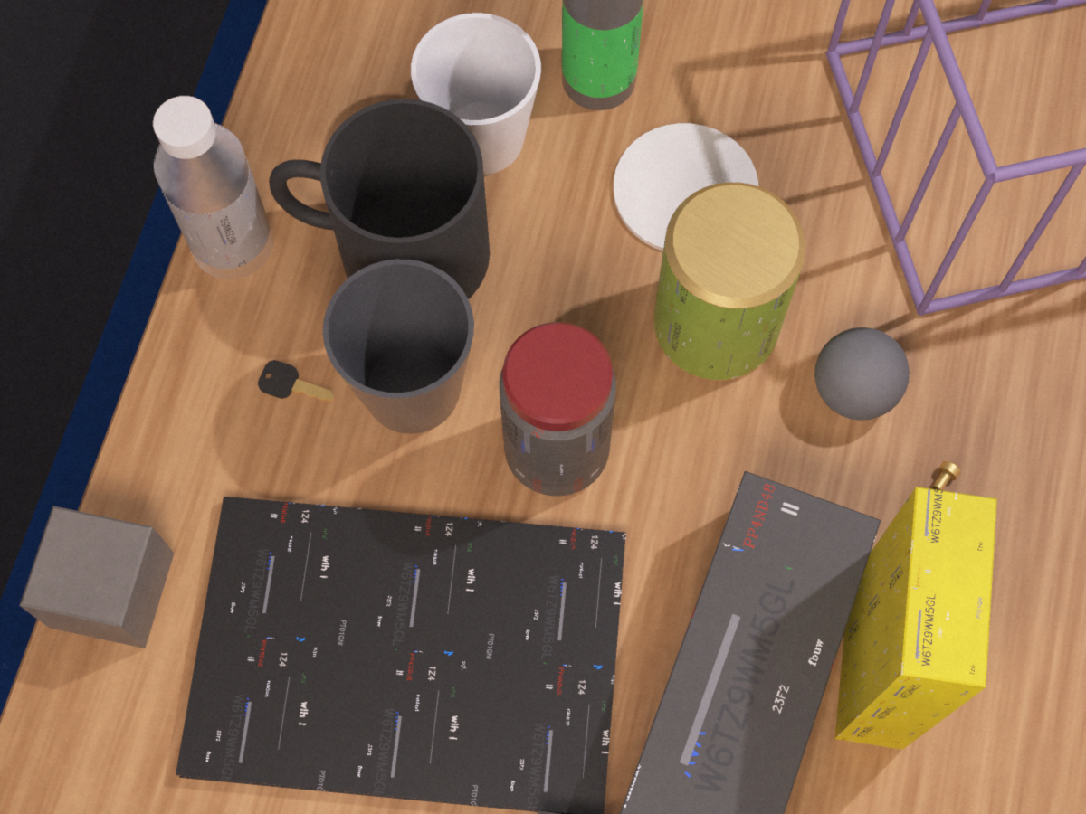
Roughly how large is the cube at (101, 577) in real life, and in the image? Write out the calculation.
True size ≈ 7.1 cm
Edge pixels: (36, 557), (160, 595)
Size in the image = √((160 − 36)² + (595 − 557)²) = 130 px
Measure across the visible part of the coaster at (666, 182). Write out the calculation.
True size ≈ 8.6 cm
Edge pixels: (619, 215), (731, 139)
Size in the image = √((731 − 619)² + (215 − 139)²) = 135 px
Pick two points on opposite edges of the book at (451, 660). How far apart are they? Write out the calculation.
True size ≈ 22.5 cm
Edge pixels: (199, 637), (614, 675)
Size in the image = √((614 − 199)² + (675 − 637)²) = 417 px
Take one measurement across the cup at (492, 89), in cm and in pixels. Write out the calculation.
True size ≈ 7.8 cm
Edge pixels: (437, 25), (527, 128)
Size in the image = √((527 − 437)² + (128 − 25)²) = 137 px
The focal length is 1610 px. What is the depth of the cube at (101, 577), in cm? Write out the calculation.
Distance = focal length × true size ÷ size in the image = 1610 × 7.1 ÷ 130 = 87.9 cm
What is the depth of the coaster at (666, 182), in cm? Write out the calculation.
Distance = focal length × true size ÷ size in the image = 1610 × 8.6 ÷ 135 = 102.6 cm
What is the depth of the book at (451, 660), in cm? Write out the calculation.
Distance = focal length × true size ÷ size in the image = 1610 × 22.5 ÷ 417 = 86.9 cm
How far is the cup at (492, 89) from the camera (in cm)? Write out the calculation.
Distance = focal length × true size ÷ size in the image = 1610 × 7.8 ÷ 137 = 91.7 cm
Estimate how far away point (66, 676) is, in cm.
87.6
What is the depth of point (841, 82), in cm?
99.6
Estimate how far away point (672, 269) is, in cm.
84.3
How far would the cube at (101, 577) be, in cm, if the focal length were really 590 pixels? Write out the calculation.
Distance = focal length × true size ÷ size in the image = 590 × 7.1 ÷ 130 = 32.2 cm
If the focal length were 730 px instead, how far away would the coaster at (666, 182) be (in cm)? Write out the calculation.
Distance = focal length × true size ÷ size in the image = 730 × 8.6 ÷ 135 = 46.5 cm
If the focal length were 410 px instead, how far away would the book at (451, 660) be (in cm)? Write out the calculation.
Distance = focal length × true size ÷ size in the image = 410 × 22.5 ÷ 417 = 22.1 cm
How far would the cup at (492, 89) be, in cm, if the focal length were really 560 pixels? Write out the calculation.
Distance = focal length × true size ÷ size in the image = 560 × 7.8 ÷ 137 = 31.9 cm
